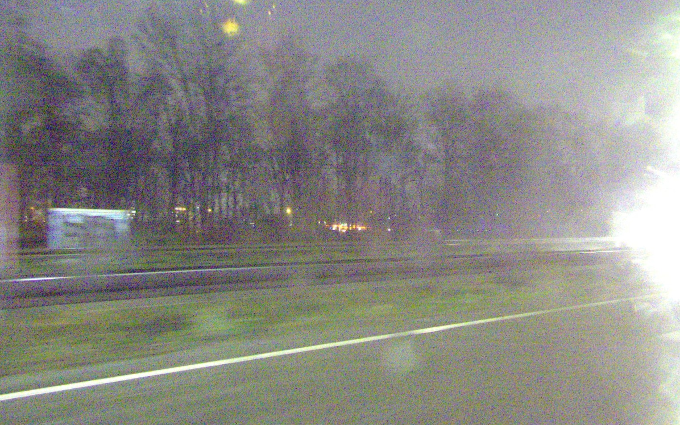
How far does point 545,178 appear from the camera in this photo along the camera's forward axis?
3149 centimetres

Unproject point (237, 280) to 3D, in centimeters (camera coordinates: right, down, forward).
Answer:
(-142, 90, 603)

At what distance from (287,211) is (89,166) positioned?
13.9 m

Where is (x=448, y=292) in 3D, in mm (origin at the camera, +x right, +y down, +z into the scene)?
(1934, 1378, 7877)

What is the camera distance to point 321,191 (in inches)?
967

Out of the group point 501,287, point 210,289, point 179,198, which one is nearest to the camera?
point 210,289

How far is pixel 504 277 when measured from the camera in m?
9.22

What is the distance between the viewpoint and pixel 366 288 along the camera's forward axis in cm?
771

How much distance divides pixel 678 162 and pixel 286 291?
51299mm

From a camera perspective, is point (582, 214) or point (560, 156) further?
point (582, 214)

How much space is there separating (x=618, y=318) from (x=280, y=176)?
2178cm

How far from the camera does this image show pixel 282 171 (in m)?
22.6

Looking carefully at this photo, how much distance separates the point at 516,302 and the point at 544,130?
26459mm

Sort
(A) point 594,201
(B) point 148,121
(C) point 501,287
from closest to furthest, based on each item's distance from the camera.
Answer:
1. (C) point 501,287
2. (B) point 148,121
3. (A) point 594,201

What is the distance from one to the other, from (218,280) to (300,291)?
125cm

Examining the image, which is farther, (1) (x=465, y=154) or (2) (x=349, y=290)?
(1) (x=465, y=154)

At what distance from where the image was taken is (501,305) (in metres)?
7.32

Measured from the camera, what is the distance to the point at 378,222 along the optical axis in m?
24.6

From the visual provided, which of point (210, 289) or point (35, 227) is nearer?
point (210, 289)

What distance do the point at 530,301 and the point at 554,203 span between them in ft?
95.2

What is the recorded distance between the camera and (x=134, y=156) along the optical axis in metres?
27.6

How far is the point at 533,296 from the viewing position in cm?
806

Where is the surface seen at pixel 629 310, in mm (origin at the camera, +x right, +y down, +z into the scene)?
(4583, 1498, 6989)
